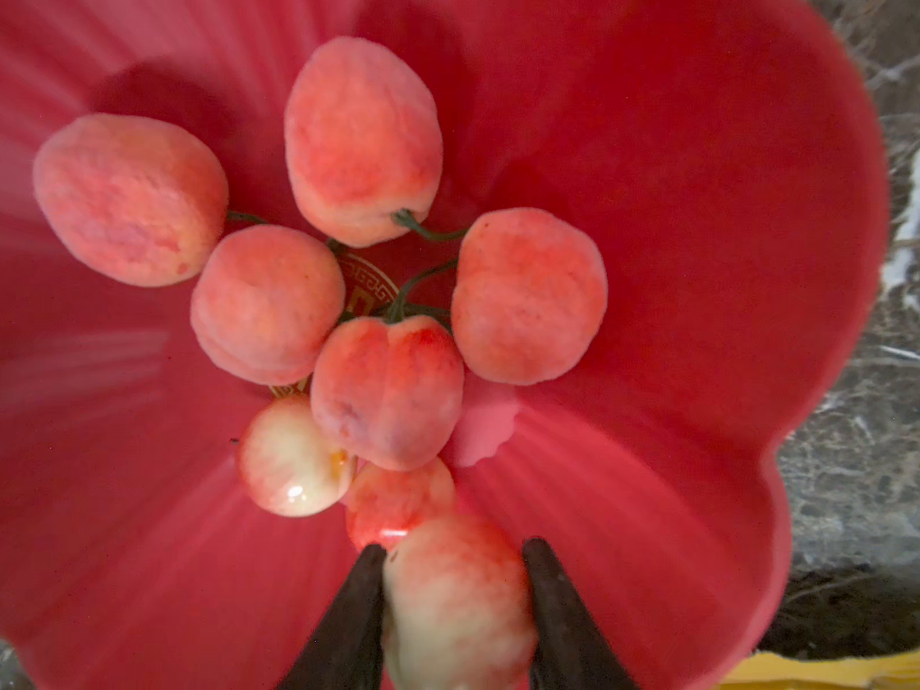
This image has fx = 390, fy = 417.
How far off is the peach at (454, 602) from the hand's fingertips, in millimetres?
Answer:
25 millimetres
